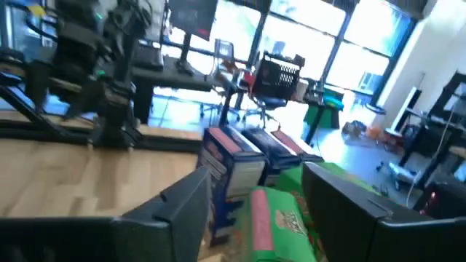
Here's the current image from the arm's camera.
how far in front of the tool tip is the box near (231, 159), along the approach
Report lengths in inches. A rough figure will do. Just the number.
4
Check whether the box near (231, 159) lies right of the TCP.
No.
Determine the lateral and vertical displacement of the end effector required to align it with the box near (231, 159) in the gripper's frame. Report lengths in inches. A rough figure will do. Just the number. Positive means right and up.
(-1, -2)
